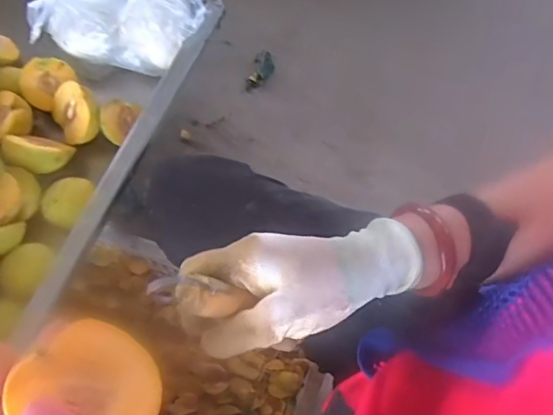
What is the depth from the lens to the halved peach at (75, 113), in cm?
55.8
